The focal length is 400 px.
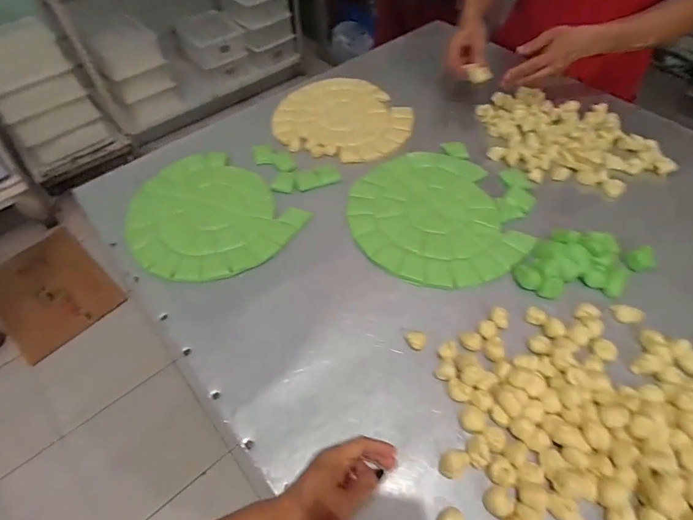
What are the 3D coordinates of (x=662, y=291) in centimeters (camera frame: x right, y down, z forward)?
(56.7, 5.7, 71.2)

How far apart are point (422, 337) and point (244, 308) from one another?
27.1cm

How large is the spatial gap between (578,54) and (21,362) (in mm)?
2001

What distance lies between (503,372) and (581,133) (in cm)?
60.0

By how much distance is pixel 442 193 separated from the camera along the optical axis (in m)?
0.735

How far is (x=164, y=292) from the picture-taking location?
0.635 metres

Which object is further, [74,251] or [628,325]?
[74,251]

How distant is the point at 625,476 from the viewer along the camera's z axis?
463 millimetres

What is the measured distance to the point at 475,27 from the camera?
856 millimetres

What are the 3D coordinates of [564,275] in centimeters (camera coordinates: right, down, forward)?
(33.8, 2.3, 61.7)

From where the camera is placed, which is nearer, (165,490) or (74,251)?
(165,490)

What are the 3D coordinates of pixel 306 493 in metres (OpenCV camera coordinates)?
(-0.040, 0.233, 0.396)

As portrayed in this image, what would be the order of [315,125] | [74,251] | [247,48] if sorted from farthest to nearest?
[247,48] > [74,251] > [315,125]

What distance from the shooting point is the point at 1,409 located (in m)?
1.445

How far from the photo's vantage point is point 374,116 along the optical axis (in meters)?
0.905

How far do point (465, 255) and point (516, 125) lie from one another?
380 millimetres

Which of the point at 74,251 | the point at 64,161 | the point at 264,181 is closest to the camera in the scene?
the point at 264,181

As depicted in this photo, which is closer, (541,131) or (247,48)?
(541,131)

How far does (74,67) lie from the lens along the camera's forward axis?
75.21 inches

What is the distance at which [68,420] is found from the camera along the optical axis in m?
1.431

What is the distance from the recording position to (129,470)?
121.1cm

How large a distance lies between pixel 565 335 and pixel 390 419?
28.3 cm

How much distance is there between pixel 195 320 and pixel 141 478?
3.038 feet
